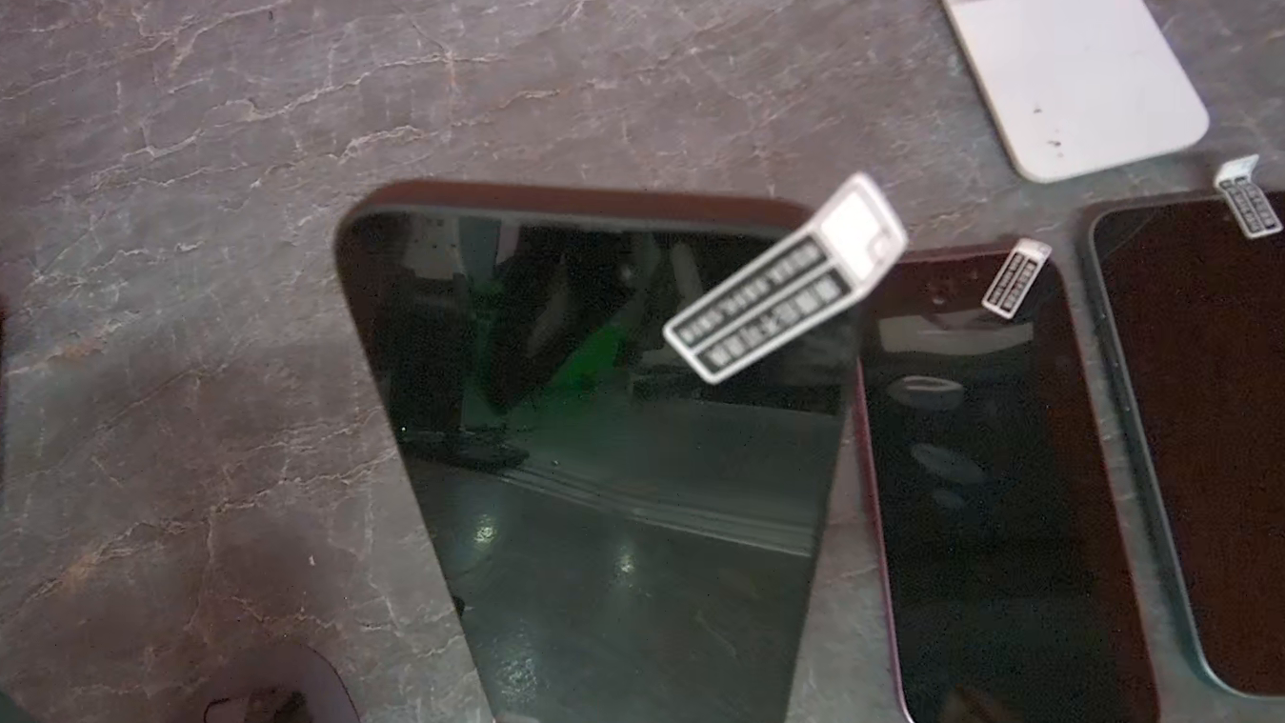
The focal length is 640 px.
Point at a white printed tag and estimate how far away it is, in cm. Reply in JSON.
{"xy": [828, 265], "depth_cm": 7.1}
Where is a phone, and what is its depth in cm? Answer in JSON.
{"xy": [993, 507], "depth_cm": 20.7}
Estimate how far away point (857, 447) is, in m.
0.228
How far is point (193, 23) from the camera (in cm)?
36.8
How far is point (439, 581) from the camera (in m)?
0.240
